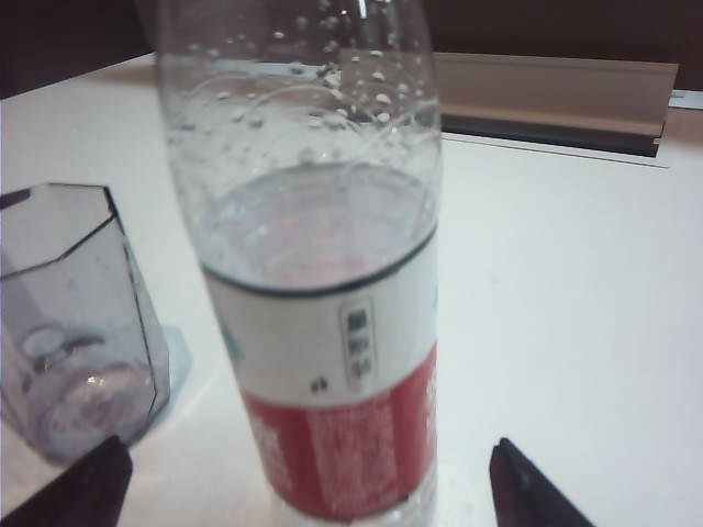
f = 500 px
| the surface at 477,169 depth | 43.9 centimetres. |
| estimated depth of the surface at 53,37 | 84.2 centimetres. |
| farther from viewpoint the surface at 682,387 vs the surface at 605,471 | The surface at 682,387. |
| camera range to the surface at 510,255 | 32.7 centimetres. |
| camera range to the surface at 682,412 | 21.8 centimetres. |
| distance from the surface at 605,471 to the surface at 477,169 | 29.1 centimetres. |
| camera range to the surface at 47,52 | 84.2 centimetres. |
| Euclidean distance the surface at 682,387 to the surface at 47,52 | 99.7 centimetres. |
